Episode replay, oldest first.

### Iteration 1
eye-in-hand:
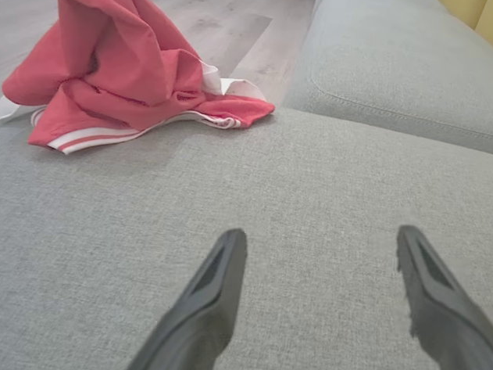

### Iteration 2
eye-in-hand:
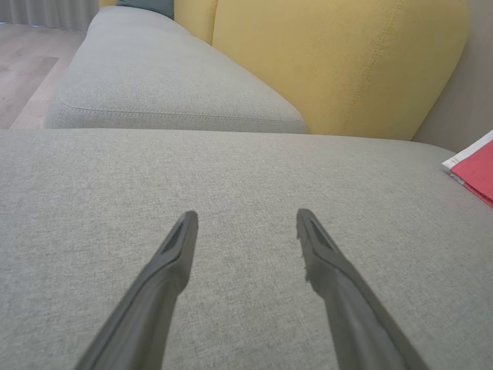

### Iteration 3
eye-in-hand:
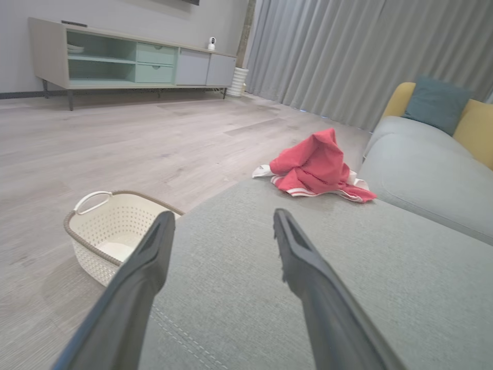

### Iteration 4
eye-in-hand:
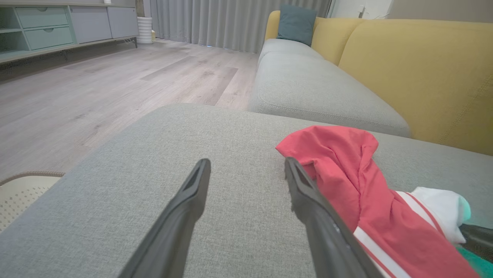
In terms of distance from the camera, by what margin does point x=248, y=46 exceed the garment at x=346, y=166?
Approximately 316.0 centimetres
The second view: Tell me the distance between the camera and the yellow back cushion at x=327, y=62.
Approximately 62.1 centimetres
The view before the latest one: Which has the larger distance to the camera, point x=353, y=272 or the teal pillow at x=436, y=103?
The teal pillow at x=436, y=103
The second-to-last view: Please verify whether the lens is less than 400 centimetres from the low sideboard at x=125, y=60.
Yes
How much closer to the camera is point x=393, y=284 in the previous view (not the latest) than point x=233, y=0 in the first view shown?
219.0 centimetres
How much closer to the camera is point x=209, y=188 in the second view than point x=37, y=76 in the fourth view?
116.1 centimetres
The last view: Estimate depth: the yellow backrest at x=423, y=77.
Approximately 64.4 centimetres
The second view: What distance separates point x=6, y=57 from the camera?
Approximately 158.2 centimetres
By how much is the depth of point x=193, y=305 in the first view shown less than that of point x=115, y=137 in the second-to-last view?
129.8 centimetres
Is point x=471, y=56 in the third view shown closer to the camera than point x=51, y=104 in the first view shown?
No
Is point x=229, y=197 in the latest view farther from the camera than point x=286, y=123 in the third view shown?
No
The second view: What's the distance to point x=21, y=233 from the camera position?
Approximately 14.7 centimetres
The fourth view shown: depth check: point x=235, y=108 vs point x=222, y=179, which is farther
Point x=235, y=108
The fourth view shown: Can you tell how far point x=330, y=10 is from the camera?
Approximately 280.1 centimetres
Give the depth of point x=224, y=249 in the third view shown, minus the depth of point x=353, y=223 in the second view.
7.7 centimetres
